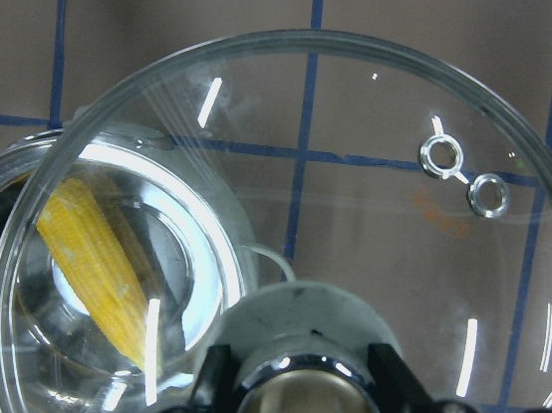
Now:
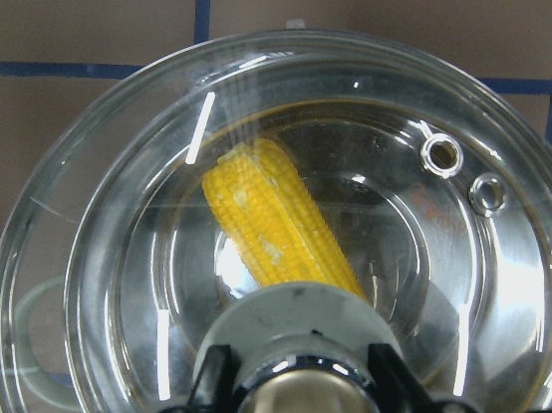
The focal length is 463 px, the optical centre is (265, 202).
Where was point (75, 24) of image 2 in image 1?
out of view
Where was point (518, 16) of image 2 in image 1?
[272, 103]
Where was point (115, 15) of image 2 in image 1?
out of view
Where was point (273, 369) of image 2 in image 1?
moved
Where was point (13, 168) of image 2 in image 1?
out of view
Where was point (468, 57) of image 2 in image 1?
[239, 128]
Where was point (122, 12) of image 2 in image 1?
out of view
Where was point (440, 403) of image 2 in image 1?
on the gripper
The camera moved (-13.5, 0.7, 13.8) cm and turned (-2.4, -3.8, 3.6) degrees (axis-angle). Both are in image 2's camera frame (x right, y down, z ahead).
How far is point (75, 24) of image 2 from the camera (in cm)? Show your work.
Same point in image 1: out of view, so can't triangulate
Depth by eye ≈ 32.1 cm
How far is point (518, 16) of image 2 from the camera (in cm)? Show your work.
Same point in image 1: (272, 103)
Lens distortion: small
Corrected for the turn = (272, 103) rotated by (2.4, 3.8, -3.6) degrees = (296, 81)
Disparity in x = 296 - 518 = -222 px
Pixels from centre = 296 - 265 = 31 px
Depth = (focal length * move right - pixels from centre * move ahead) / disparity = (463 * (-13.5) - 31 * 13.8) / (-222) = (-6250.5 - 427.8) / (-222) = -6678.3 / (-222) = 30.1 cm
